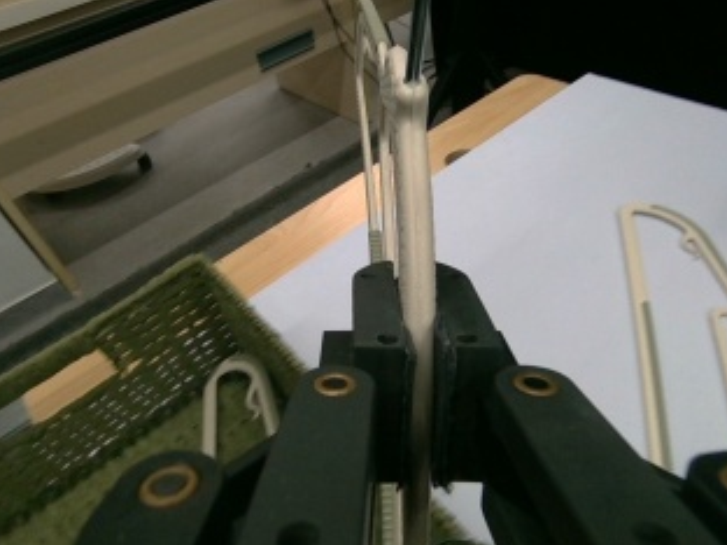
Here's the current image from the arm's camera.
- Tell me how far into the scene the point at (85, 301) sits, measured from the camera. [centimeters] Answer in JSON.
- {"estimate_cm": 139.4}
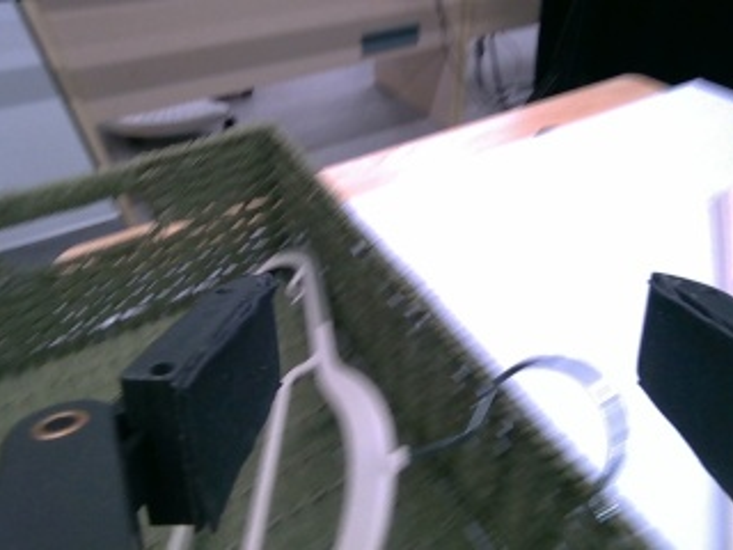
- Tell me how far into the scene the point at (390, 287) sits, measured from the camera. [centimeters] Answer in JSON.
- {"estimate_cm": 23.3}
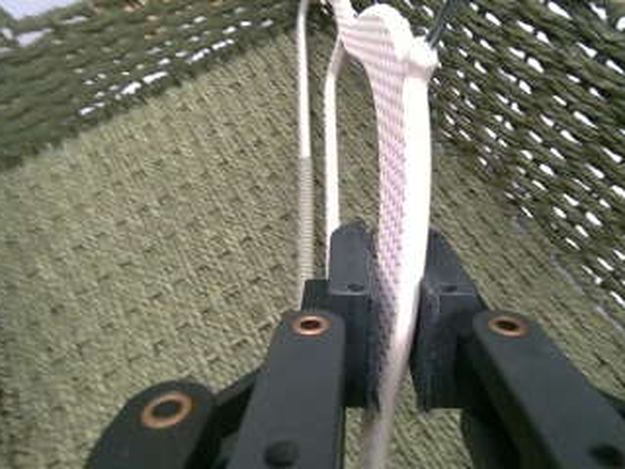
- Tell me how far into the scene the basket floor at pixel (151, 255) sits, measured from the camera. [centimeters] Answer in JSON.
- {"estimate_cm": 23.1}
